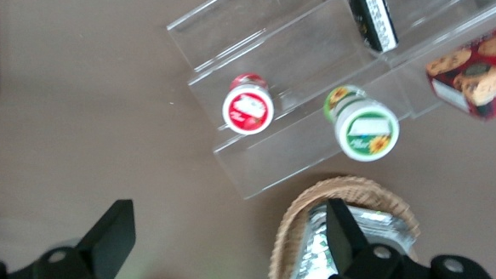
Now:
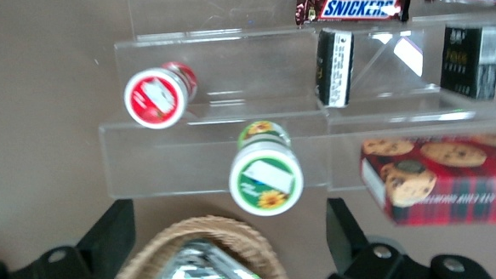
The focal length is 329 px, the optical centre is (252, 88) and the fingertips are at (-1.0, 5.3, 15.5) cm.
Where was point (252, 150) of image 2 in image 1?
[346, 115]
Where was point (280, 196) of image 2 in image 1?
[384, 138]
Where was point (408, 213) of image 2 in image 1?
[492, 107]
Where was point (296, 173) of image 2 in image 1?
[389, 116]
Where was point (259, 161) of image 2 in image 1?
[356, 120]
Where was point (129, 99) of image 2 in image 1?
[229, 120]
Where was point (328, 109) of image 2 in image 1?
[384, 54]
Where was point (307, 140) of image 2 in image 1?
[376, 86]
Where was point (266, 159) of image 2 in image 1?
[361, 116]
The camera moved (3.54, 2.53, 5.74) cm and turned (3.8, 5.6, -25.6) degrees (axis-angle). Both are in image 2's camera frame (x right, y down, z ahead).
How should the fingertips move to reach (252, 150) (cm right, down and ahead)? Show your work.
Match in image 1: (346, 115)
Lens distortion: small
Without the rotation = (346, 115) rotated by (-3.8, -5.6, 25.6) degrees = (289, 166)
Disparity in x = 289 - 252 = 37 px
Pixels from centre = 289 - 252 = 37 px
Depth = (focal length * move right - pixels from centre * move ahead) / disparity = (329 * 3.54 - 37 * 5.74) / 37 = (1164.66 - 212.38) / 37 = 952.28 / 37 = 25.7 cm
Right of the camera = (x - centre x) * depth / focal length = (252 - 252) * 25.7 / 329 = 0.0 cm
Down from the camera = (y - centre y) * depth / focal length = (150 - 88) * 25.7 / 329 = 4.8 cm
From the fingertips = (right, down, depth) - fingertips = (0.0, 4.8, 25.7) - (-1.0, 5.3, 15.5) = (1.0, -0.5, 10.2) cm
Between the fingers? no
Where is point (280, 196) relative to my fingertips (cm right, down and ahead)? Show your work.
Match in image 1: (384, 138)
Lens distortion: small
Without the rotation = (384, 138) rotated by (-3.8, -5.6, 25.6) degrees = (312, 203)
Disparity in x = 312 - 280 = 32 px
Pixels from centre = 312 - 252 = 60 px
Depth = (focal length * move right - pixels from centre * move ahead) / disparity = (329 * 3.54 - 60 * 5.74) / 32 = (1164.66 - 344.4) / 32 = 820.26 / 32 = 25.6 cm
Right of the camera = (x - centre x) * depth / focal length = (280 - 252) * 25.6 / 329 = 2.2 cm
Down from the camera = (y - centre y) * depth / focal length = (196 - 88) * 25.6 / 329 = 8.4 cm
From the fingertips = (right, down, depth) - fingertips = (2.2, 8.4, 25.6) - (-1.0, 5.3, 15.5) = (3.2, 3.1, 10.1) cm
Between the fingers? no
